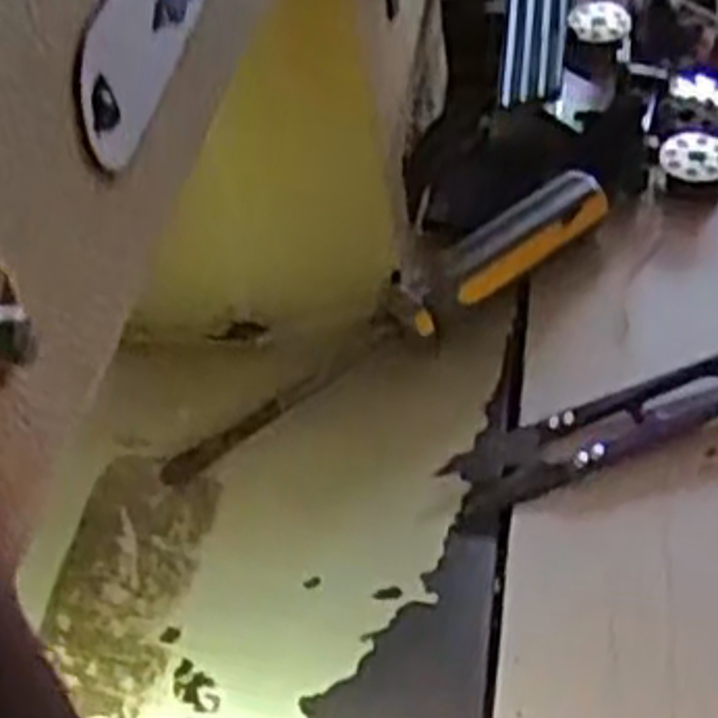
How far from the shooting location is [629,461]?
360 mm

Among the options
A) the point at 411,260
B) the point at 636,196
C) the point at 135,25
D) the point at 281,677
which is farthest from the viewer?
the point at 636,196

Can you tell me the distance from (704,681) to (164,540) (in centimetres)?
15.2

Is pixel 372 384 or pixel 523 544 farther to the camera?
pixel 372 384

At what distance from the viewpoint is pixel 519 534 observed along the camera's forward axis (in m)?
0.343

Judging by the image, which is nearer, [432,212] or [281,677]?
[281,677]

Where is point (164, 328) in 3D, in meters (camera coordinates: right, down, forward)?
(-0.061, -0.009, 0.412)

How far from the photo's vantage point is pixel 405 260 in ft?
1.342

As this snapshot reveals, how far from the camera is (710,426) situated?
1.206 feet

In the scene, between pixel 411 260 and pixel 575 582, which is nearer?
pixel 575 582

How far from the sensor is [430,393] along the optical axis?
391 millimetres

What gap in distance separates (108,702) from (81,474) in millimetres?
81

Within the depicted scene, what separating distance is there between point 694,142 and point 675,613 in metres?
0.193

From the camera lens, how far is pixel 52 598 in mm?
347

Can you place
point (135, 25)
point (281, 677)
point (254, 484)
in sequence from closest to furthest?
1. point (135, 25)
2. point (281, 677)
3. point (254, 484)

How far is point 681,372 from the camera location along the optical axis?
1.252 feet

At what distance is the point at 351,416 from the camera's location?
38.4cm

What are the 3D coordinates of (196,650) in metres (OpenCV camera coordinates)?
(-0.043, 0.076, 0.330)

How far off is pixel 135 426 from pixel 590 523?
141 mm

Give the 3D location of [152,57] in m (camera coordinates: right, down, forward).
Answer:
(-0.030, -0.044, 0.196)

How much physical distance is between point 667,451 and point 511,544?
5.7cm

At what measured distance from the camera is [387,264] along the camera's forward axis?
40.6 cm

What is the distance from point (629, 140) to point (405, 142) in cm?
9.3
